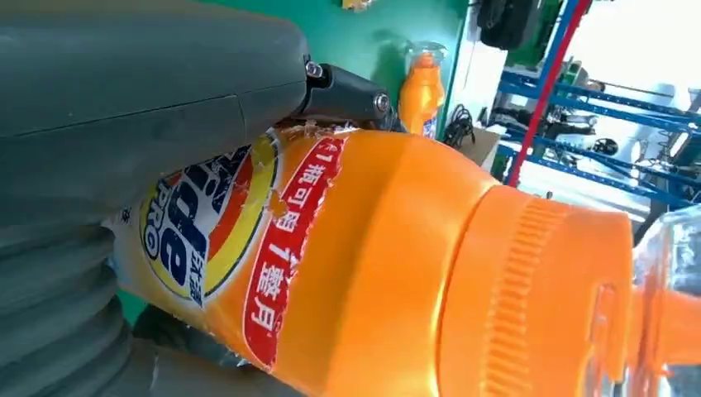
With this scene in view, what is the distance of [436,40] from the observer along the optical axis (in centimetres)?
65.9

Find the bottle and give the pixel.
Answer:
[398,265]

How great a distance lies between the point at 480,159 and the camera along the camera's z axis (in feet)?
3.041

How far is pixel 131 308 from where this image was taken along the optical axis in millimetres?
301
